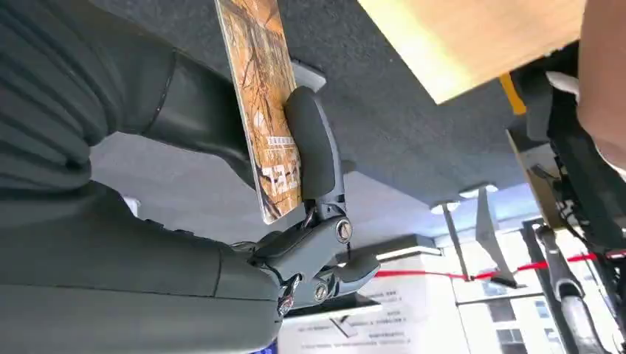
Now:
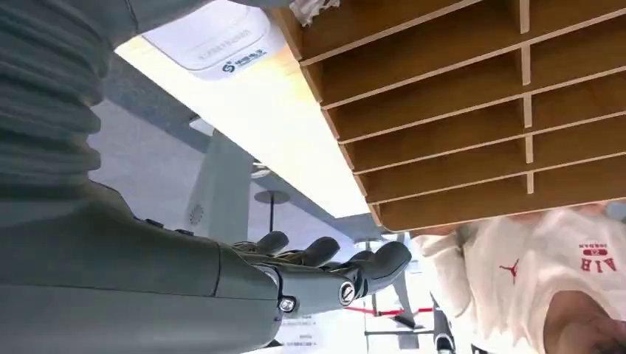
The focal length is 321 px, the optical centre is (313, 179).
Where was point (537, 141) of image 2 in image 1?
out of view
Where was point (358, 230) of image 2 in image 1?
[433, 193]
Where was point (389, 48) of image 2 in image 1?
out of view
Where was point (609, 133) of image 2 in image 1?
out of view
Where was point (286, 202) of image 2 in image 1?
[352, 171]
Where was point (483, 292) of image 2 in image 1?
out of view
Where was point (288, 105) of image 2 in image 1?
out of view
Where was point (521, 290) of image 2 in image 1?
out of view
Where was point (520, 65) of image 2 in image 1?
out of view
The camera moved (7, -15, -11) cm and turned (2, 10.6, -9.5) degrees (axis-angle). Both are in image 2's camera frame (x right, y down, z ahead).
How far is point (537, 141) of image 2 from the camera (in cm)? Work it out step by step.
Match in image 1: out of view, so can't triangulate
Depth ≈ 18.6 cm
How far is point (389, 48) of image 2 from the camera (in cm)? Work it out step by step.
Match in image 1: out of view, so can't triangulate
Depth ≈ 16.8 cm
